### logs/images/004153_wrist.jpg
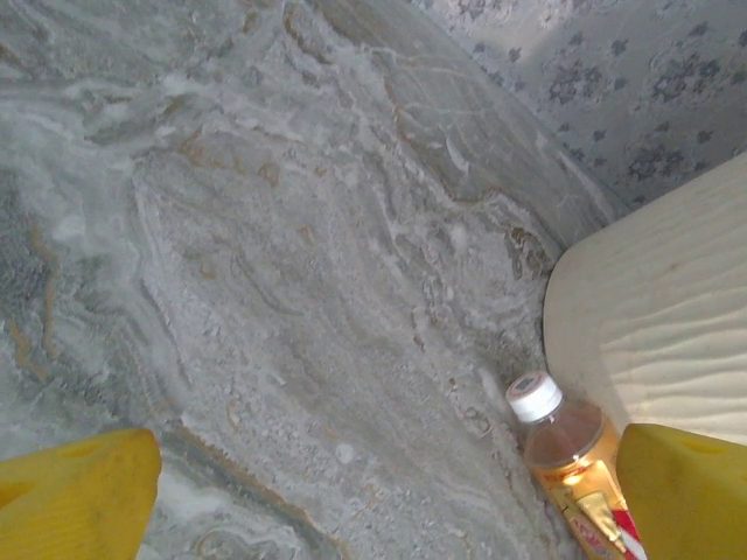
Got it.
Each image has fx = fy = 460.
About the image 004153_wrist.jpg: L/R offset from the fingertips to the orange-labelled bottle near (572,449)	Right by 10.8 cm.
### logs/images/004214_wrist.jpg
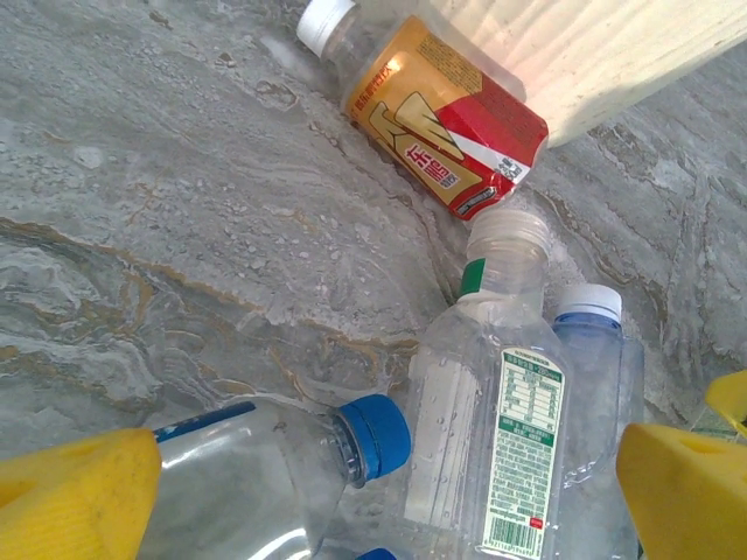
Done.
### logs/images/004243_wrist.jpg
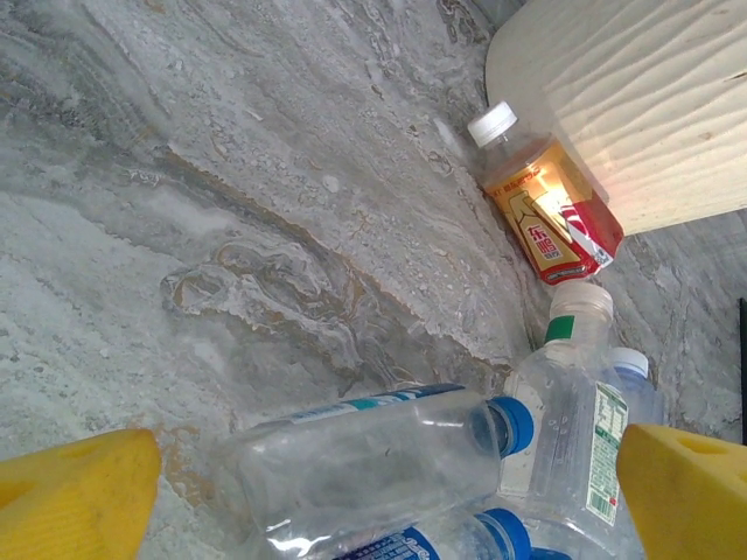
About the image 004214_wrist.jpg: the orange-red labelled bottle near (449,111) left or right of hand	Right.
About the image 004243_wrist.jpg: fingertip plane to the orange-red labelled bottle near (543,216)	22.4 cm.
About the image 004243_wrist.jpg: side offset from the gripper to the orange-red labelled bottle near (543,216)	Right by 10.5 cm.
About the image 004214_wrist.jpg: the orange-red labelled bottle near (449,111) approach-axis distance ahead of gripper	15.6 cm.
